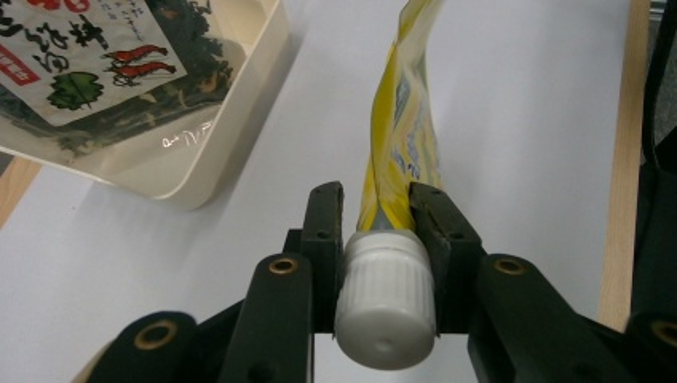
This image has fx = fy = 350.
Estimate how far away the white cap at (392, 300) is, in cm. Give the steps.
Actual size: about 2.1 cm
Endpoints: (339, 300), (433, 300)
Size in pixels = 433 - 339 = 94 px
Distance = focal length * actual size / size in pixels = 350 * 2.1 / 94 = 7.8 cm
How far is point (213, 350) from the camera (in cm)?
6.4
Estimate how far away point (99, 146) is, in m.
0.283
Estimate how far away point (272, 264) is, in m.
0.075
